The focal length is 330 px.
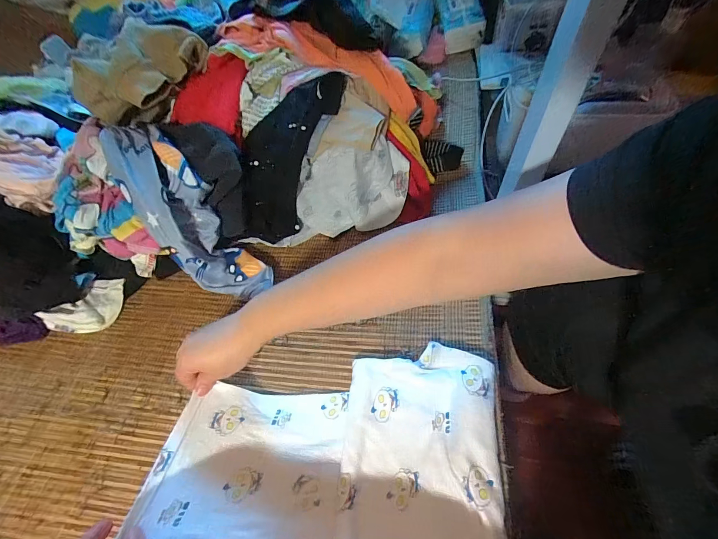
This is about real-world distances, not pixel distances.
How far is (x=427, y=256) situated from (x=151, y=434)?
38.6cm

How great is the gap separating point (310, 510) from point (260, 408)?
119 millimetres

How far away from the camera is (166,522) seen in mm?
296

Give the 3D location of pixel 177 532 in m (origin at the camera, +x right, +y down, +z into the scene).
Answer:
(-0.162, 0.235, 0.295)

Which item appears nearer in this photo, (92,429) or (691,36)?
(691,36)

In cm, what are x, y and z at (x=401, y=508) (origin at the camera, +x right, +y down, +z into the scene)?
(4.2, 23.3, 32.2)

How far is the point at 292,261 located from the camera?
0.521m

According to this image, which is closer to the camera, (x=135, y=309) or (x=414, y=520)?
(x=414, y=520)

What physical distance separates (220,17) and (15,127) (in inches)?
15.33

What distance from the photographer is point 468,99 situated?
66.4 cm

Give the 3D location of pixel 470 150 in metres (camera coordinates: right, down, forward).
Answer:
(0.200, -0.214, 0.594)

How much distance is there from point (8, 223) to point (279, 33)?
0.470 metres

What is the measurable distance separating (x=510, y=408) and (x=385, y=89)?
0.629 metres

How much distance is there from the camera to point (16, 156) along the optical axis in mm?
473

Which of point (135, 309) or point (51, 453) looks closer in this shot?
point (51, 453)

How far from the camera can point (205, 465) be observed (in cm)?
33.6

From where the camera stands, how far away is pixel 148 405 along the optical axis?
1.354ft

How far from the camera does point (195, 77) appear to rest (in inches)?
19.29

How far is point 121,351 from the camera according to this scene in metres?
0.453

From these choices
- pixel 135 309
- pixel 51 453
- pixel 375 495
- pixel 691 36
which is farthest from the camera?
pixel 135 309

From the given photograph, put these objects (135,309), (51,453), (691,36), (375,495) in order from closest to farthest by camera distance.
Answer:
1. (691,36)
2. (375,495)
3. (51,453)
4. (135,309)

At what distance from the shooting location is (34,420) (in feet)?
1.323

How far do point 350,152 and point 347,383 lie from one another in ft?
1.006
